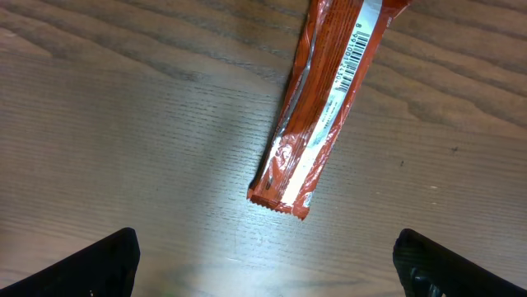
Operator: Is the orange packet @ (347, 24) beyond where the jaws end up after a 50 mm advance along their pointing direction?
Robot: yes
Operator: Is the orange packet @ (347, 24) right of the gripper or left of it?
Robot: right
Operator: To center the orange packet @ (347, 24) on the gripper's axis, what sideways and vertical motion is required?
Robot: 42 mm to the right and 70 mm up
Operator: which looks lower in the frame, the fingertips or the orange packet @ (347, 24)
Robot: the fingertips
